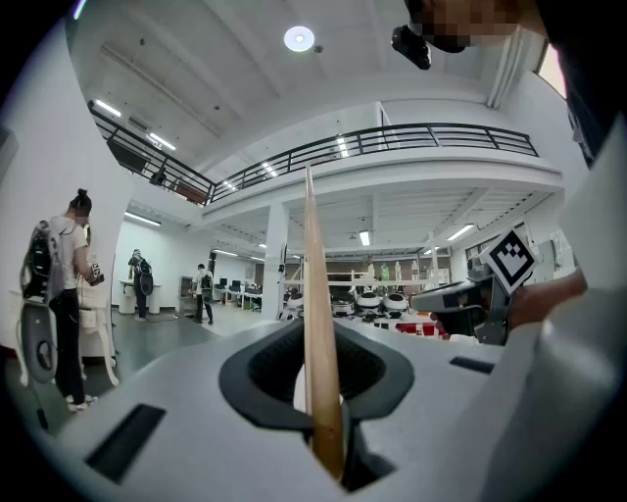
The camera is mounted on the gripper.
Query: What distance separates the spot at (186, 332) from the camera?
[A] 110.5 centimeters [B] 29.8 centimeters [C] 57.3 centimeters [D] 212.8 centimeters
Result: [D] 212.8 centimeters
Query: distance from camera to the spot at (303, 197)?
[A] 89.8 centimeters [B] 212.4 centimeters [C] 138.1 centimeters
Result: [B] 212.4 centimeters
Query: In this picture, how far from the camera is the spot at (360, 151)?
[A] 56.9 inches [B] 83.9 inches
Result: [B] 83.9 inches
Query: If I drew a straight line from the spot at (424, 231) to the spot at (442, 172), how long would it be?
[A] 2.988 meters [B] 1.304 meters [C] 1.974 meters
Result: [A] 2.988 meters
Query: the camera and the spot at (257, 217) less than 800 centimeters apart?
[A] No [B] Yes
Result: [B] Yes
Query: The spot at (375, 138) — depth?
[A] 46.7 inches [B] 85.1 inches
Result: [B] 85.1 inches
